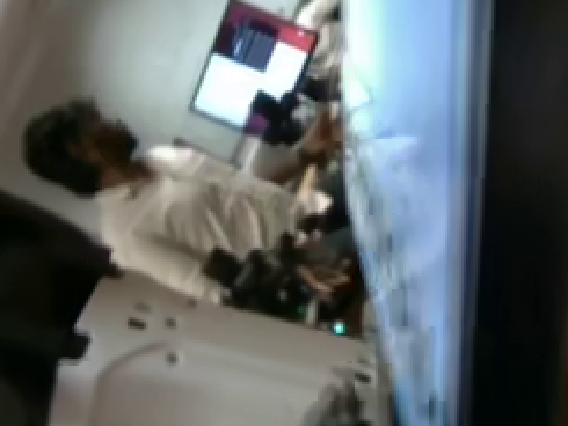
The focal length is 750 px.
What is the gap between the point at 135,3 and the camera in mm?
4384

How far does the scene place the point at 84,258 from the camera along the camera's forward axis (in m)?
0.373

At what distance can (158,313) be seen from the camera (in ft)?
1.184

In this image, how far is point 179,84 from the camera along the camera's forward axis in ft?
14.577

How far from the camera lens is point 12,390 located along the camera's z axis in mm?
325

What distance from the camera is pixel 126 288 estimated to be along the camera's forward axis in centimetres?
36.9

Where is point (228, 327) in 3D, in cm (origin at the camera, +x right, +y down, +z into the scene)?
(-2.4, 5.3, 36.6)

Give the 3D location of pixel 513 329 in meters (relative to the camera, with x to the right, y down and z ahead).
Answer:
(0.015, 0.008, 0.049)

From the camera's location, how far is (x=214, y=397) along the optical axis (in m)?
0.348

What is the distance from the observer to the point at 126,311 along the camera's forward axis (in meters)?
0.356

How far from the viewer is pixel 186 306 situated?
0.375m
